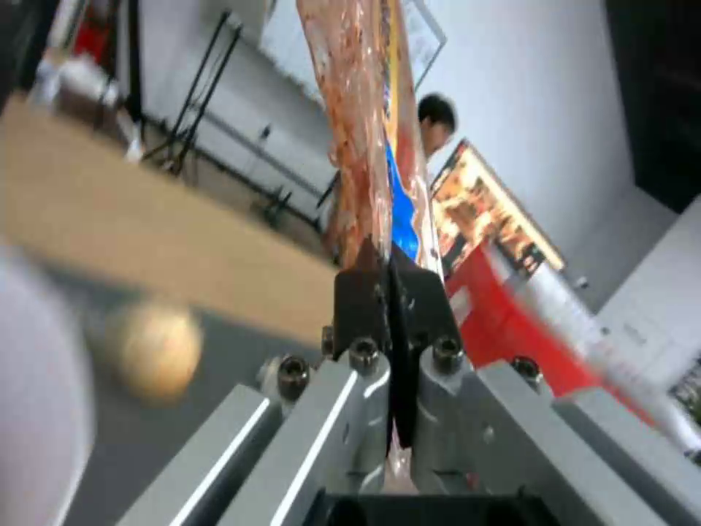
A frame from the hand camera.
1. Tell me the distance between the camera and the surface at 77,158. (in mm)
547 millimeters
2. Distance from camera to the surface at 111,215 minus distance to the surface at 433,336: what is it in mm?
411 millimeters
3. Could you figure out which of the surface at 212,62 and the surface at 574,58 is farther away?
the surface at 574,58
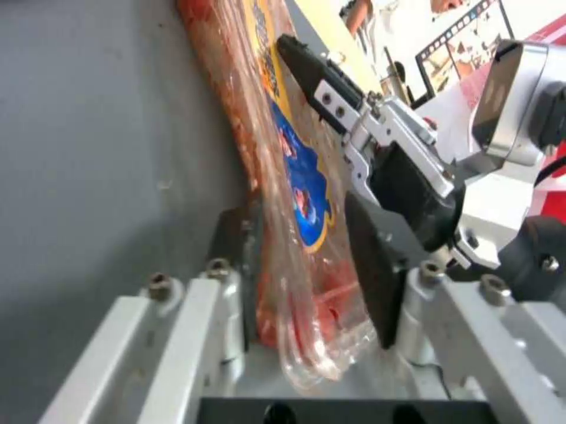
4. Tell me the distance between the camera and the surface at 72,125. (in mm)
106 millimeters
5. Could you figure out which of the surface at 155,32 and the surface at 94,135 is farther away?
the surface at 155,32
